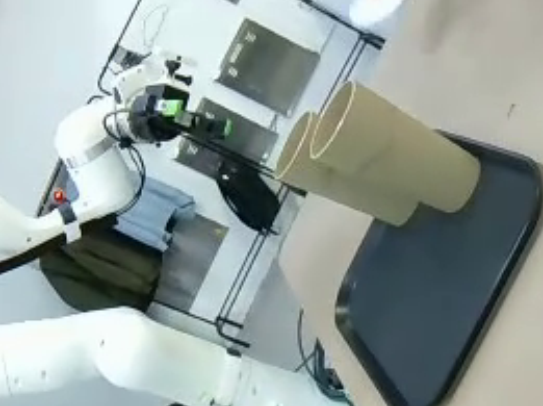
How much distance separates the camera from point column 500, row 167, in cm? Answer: 69.9 cm.
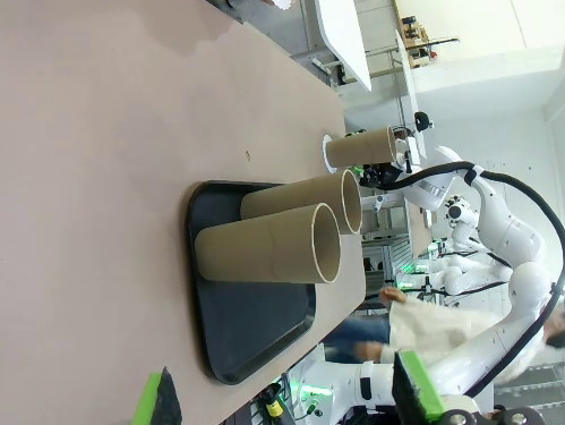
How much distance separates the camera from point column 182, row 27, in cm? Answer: 50.4 cm.
